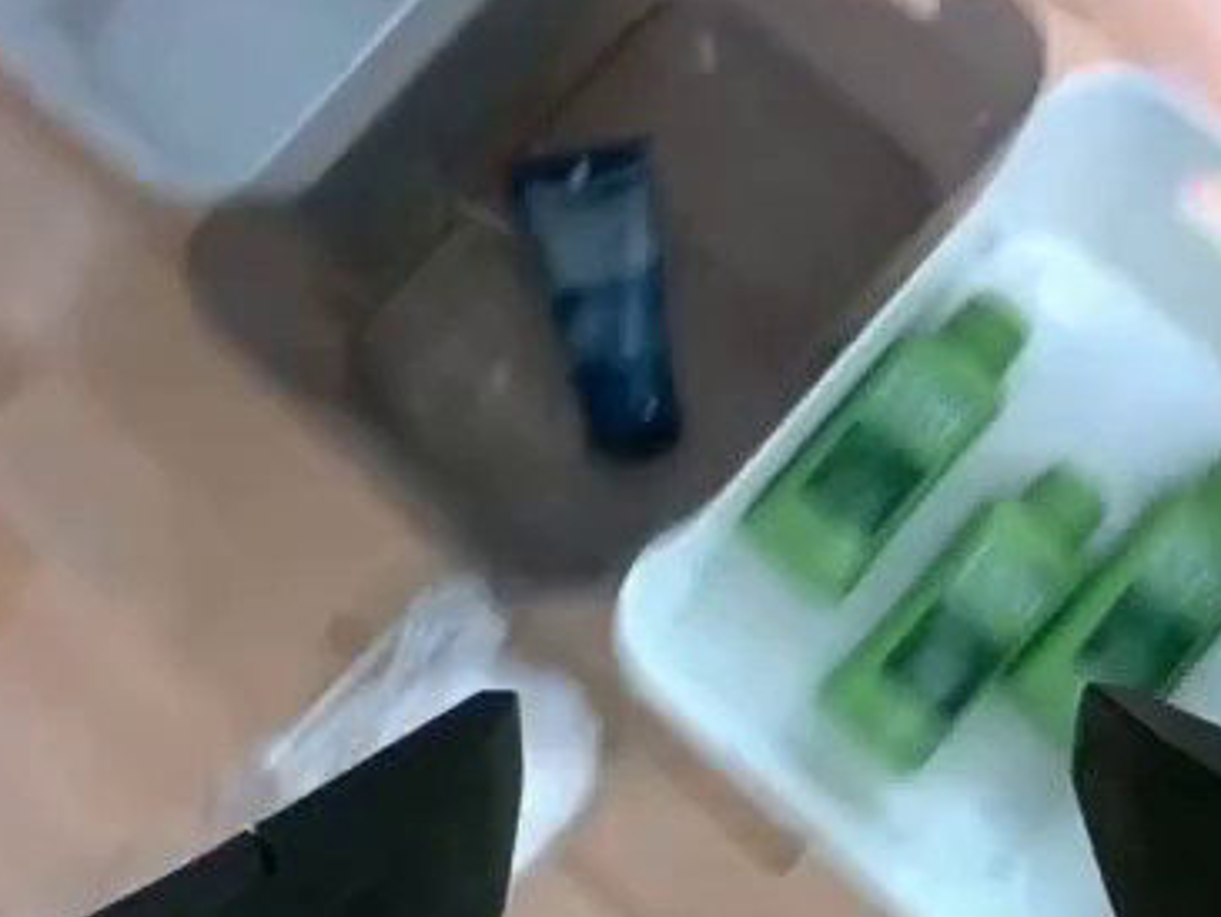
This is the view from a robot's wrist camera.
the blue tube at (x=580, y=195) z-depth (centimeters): 34
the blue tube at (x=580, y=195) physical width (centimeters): 3
